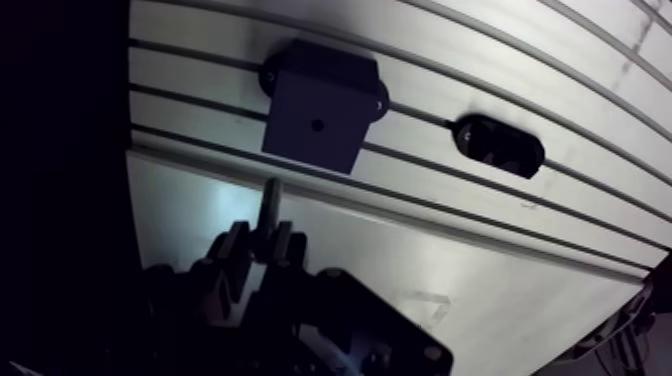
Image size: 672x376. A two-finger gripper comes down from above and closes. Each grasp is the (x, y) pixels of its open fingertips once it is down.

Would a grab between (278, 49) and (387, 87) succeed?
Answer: Yes

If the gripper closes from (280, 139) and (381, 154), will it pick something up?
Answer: No

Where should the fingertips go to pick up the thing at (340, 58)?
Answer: [[270, 80], [381, 100]]

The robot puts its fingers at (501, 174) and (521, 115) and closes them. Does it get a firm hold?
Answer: Yes

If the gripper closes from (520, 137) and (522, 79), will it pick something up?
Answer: No

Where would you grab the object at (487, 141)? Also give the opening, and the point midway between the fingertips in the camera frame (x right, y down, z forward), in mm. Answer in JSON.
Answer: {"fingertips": [[490, 173], [514, 110]], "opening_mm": 75, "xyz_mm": [166, -53, 346]}

